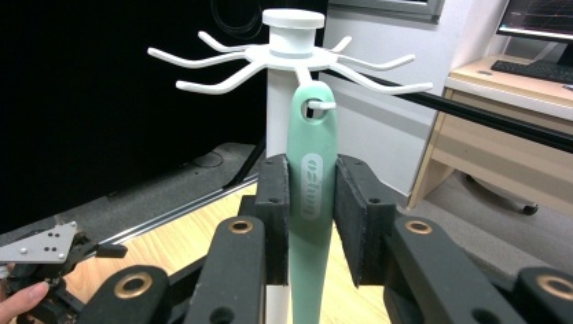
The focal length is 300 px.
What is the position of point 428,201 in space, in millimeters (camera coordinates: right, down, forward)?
(852, 236, 1797)

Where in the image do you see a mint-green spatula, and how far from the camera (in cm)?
(311, 195), 10.5 cm

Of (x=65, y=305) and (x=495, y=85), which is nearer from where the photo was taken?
(x=65, y=305)

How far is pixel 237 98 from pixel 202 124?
261mm

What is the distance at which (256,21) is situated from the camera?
153.2cm

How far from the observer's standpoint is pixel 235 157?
2.009m

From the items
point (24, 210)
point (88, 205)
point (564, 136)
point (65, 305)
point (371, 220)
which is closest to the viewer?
point (371, 220)

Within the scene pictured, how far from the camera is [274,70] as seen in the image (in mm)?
143

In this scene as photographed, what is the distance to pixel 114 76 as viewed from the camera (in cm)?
124.9

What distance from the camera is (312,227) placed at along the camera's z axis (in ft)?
0.375

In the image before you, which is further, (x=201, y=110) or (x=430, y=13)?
(x=201, y=110)

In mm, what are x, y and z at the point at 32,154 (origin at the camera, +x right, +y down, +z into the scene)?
(-1002, -30, 1165)

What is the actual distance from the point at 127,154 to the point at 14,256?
123.5 cm

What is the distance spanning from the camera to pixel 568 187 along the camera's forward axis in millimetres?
1155

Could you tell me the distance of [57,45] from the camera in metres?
1.066

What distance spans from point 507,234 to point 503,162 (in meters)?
0.550

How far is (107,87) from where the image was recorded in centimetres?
125.2

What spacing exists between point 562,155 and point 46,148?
79.71 inches
